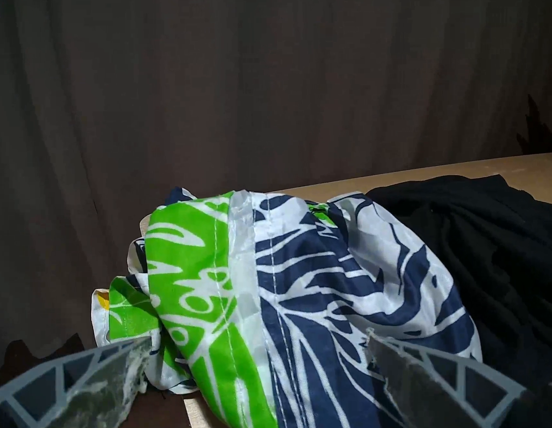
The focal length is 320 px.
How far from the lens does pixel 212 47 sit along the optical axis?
0.74 meters

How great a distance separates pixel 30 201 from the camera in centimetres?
69.6

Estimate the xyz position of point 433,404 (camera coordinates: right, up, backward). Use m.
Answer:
(0.040, -0.047, -0.070)

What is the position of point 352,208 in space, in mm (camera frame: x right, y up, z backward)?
(42, 4, -173)

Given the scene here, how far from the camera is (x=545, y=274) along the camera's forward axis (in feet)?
0.56

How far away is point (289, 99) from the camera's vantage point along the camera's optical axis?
909mm

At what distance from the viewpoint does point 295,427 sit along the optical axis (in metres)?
0.09

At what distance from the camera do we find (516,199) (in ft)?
0.68

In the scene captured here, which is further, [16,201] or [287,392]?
[16,201]

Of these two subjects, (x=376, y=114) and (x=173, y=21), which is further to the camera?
(x=376, y=114)

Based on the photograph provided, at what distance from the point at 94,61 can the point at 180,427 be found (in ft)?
3.08

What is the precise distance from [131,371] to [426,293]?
11.5 centimetres

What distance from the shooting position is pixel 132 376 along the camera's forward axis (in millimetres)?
89

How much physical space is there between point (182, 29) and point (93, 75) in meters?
0.22

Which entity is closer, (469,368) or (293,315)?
(469,368)

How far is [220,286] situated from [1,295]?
1023mm

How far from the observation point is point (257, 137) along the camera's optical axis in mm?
920

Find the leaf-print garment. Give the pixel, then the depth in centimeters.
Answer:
(298, 338), 10.7 centimeters
